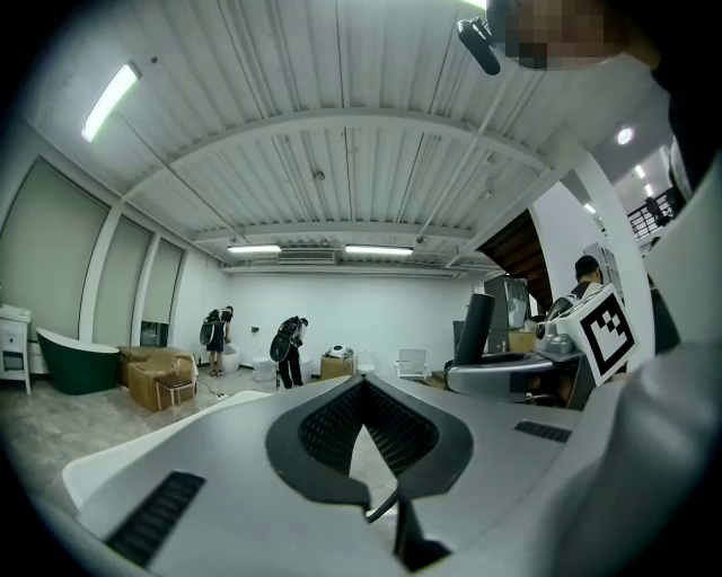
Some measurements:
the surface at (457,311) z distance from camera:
3.93 m
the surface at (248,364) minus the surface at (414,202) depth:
1.39 m
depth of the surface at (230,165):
1.43 m
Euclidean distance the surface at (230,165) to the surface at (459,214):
3.22 m
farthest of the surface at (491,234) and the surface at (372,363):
The surface at (372,363)
